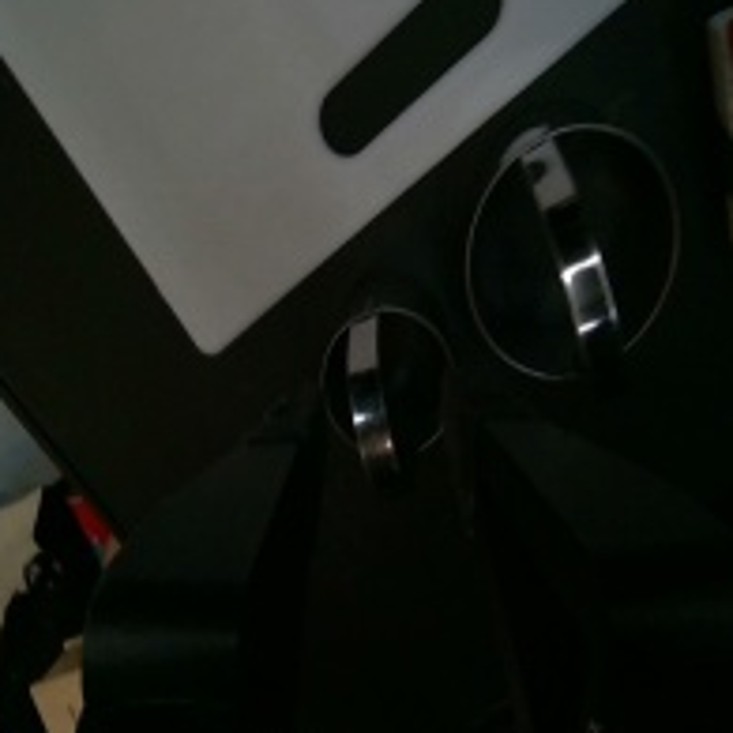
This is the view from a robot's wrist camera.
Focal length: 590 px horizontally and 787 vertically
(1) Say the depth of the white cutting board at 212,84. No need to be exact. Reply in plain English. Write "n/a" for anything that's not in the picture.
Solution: Around 246 mm.
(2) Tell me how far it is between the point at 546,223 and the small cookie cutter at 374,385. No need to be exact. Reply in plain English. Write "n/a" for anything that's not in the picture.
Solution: Looks like 75 mm.
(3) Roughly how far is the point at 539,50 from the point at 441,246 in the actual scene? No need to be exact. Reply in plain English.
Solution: Close to 71 mm.
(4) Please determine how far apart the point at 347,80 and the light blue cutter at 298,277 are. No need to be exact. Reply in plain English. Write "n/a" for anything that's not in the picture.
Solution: n/a
